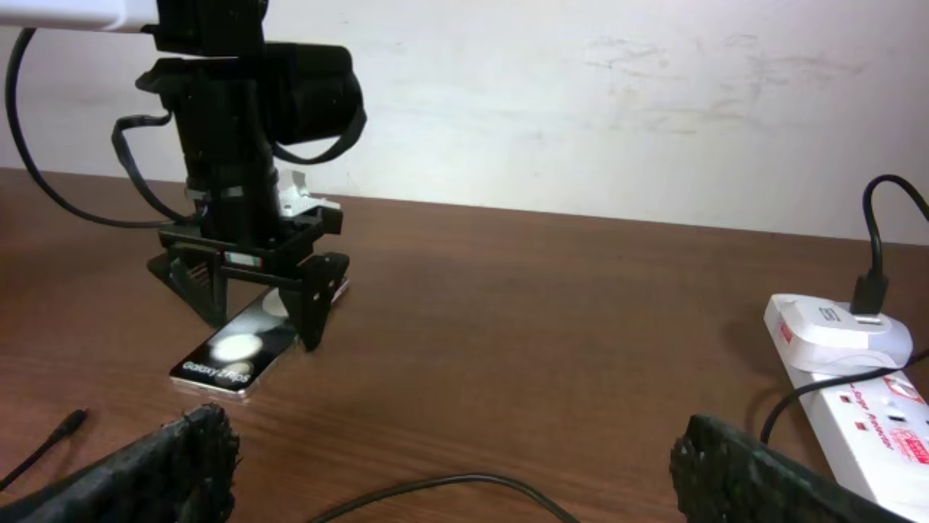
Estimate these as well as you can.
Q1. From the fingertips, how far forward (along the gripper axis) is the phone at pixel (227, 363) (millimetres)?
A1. That'd be 227 mm.

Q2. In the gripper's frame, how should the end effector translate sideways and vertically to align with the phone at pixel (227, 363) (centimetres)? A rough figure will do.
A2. You'd move 18 cm left and 15 cm down.

